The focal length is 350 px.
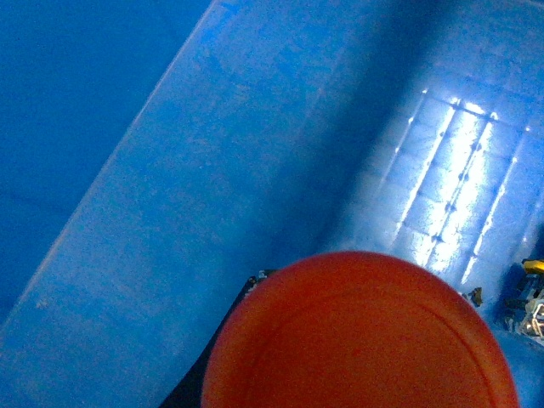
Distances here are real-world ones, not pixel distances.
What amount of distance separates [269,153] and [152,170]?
0.266 ft

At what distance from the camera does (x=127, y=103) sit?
24.0 cm

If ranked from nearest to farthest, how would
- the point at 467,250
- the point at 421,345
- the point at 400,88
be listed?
the point at 421,345
the point at 467,250
the point at 400,88

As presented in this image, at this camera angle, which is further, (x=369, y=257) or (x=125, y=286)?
(x=125, y=286)

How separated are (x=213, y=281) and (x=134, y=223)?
67mm

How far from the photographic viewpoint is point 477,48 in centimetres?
23.1

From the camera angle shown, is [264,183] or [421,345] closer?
[421,345]

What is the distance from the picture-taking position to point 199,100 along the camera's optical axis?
249 mm

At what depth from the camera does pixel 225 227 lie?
0.732 ft

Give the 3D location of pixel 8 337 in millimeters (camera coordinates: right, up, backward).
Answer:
(-167, -75, -208)

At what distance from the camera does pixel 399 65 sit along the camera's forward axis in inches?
9.72

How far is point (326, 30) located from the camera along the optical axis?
0.846ft

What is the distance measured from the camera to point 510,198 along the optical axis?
21.6cm

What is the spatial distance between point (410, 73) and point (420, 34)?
0.04 m

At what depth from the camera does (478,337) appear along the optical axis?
0.221 ft

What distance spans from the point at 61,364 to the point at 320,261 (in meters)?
0.21

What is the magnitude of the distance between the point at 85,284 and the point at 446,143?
0.785ft

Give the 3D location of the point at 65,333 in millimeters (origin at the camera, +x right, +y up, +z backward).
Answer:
(-134, -74, -212)

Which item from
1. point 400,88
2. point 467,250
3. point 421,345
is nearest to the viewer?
point 421,345

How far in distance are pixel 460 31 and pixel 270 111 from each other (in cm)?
15.3

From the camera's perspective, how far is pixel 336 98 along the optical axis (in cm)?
24.3

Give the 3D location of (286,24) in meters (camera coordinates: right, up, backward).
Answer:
(0.004, 0.147, -0.263)
